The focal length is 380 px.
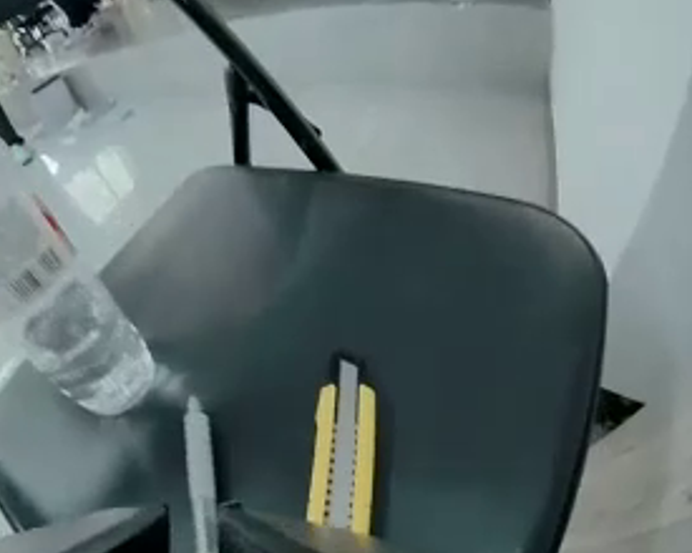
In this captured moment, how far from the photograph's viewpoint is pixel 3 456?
18.4 cm

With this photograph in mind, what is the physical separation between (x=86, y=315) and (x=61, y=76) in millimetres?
2532

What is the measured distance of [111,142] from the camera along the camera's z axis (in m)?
1.557

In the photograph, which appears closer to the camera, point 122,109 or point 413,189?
point 413,189

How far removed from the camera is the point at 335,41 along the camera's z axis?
136.7 centimetres

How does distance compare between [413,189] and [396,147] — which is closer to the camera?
[413,189]

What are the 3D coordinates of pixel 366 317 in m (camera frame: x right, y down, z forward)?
(0.013, 0.026, 0.251)

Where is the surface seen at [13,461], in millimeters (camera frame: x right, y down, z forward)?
(-230, 136, 182)

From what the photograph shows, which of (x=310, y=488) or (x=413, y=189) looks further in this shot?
(x=413, y=189)

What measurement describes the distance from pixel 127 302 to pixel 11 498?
183 mm

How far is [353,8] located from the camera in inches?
50.11

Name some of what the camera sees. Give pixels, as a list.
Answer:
- pen (202,498)

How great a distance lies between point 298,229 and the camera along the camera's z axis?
0.316 metres

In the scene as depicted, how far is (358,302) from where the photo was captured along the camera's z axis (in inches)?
10.22

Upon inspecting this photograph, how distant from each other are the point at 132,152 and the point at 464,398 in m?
1.691

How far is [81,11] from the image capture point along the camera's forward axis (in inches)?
104.09

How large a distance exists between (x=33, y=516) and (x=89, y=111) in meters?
2.532

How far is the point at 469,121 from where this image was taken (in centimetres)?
120.0
